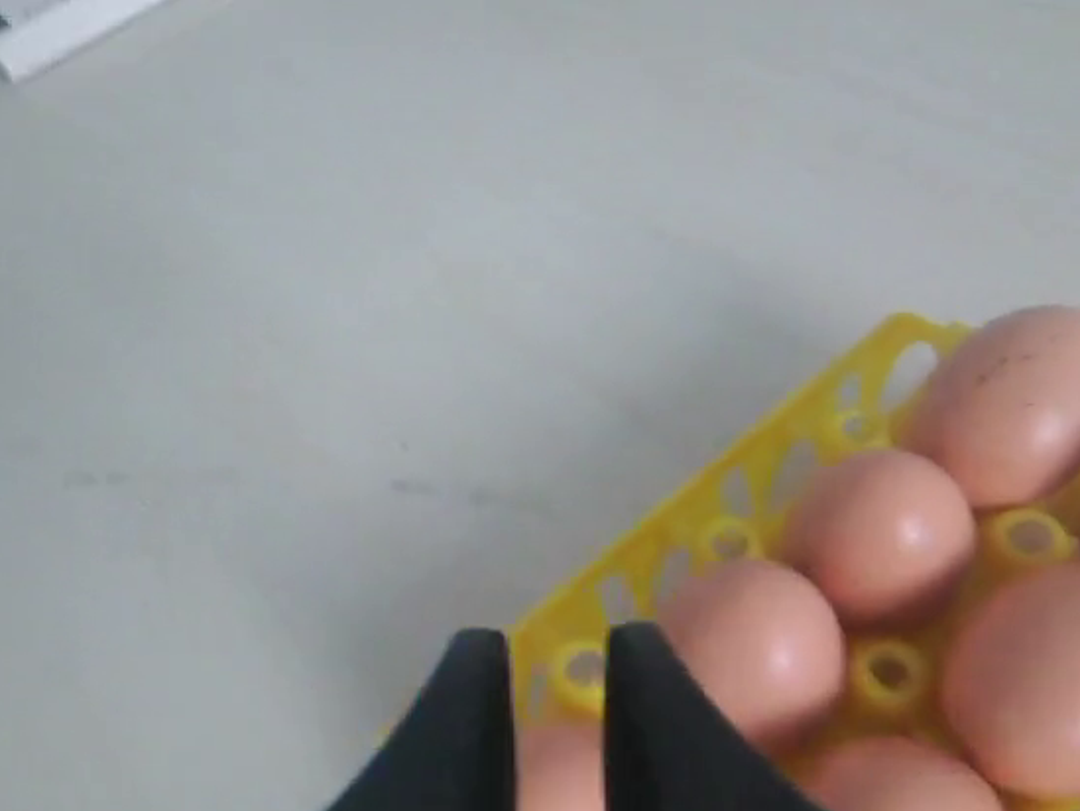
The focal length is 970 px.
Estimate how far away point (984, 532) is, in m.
0.23
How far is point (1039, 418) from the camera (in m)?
0.22
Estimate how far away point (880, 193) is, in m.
0.37
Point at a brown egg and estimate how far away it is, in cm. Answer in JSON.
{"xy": [1061, 687], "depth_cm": 18.1}
